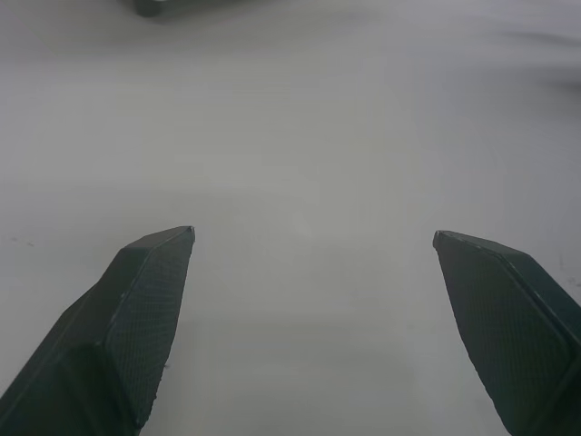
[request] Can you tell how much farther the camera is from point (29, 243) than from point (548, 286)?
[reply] Roughly 2 inches.
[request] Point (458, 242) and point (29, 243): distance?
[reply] Roughly 5 inches.
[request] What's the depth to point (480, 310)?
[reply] Roughly 3 inches.
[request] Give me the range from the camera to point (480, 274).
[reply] Roughly 3 inches.
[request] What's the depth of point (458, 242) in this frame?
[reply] Roughly 3 inches.
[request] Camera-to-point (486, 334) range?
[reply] Roughly 3 inches.
